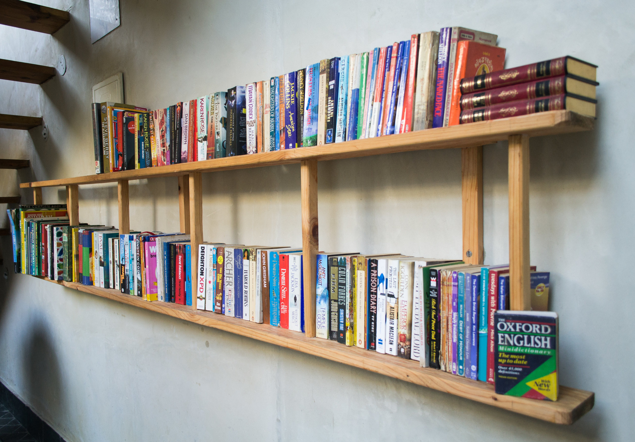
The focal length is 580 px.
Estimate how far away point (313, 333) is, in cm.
127.0
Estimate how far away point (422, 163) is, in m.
1.25
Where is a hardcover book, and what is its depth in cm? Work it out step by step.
Pixel: (526, 354)
Edge pixels: (522, 311), (531, 398)
Span in the image = √((531 - 522)² + (398 - 311)²) = 87 px
True span ≈ 13.8 cm
Distance from the camera = focal length · true span / span in the image = 580 · 13.8 / 87 = 92.0 cm
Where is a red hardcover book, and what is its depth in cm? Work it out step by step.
Pixel: (531, 74)
Edge pixels: (461, 84), (597, 66)
Span in the image = √((597 - 461)² + (84 - 66)²) = 137 px
True span ≈ 21.9 cm
Distance from the camera = focal length · true span / span in the image = 580 · 21.9 / 137 = 92.7 cm
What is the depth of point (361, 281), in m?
1.18
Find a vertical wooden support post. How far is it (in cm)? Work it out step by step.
Pixel: (309, 241)
Edge pixels: (309, 159), (309, 337)
Span in the image = 337 - 159 = 178 px
True span ≈ 38.8 cm
Distance from the camera = focal length · true span / span in the image = 580 · 38.8 / 178 = 126.4 cm
